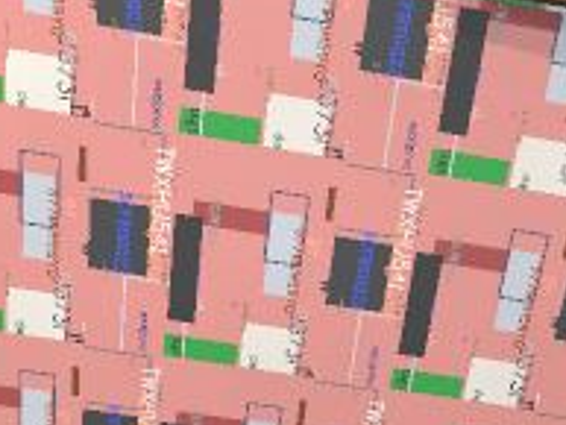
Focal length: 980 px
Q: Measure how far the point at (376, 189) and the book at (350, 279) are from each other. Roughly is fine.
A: 0.02m
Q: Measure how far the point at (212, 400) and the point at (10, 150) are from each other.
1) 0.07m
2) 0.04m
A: 1
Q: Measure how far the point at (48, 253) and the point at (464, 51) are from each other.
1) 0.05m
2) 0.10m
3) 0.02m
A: 2
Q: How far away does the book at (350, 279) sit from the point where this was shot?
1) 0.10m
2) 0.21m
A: 2
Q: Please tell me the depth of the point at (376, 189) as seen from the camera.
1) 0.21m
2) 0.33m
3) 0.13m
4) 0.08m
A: 1
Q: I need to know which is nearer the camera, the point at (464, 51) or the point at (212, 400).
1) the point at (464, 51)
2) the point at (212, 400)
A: 1
